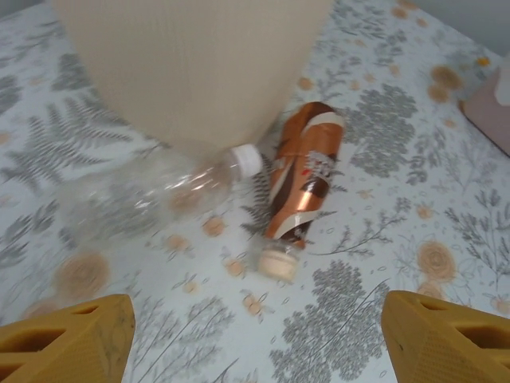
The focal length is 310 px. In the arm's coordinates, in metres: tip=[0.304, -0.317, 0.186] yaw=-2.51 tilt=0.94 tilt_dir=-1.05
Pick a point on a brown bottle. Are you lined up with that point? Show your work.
Brown bottle: at (303, 179)
Where the gripper would land if lowered straight down: (228, 340)
Offset right in the image ≈ 0.058 m
Offset up in the image ≈ 0.121 m
Image right, in the arm's axes = (cos(yaw), sin(yaw)) = (cos(-2.51), sin(-2.51)) = (-0.807, -0.590)
Image up, in the arm's axes = (-sin(yaw), cos(yaw)) = (0.590, -0.807)
Move = offset right · image right + offset up · image up = 0.058 · (-0.807, -0.590) + 0.121 · (0.590, -0.807) = (0.025, -0.132) m
Goal = tip + move = (0.304, -0.317) + (0.025, -0.132) = (0.329, -0.449) m
Distance to move = √(0.025² + (-0.132)²) = 0.134 m
Lined up (within 0.02 m)? 0.134 ≥ 0.02, so no
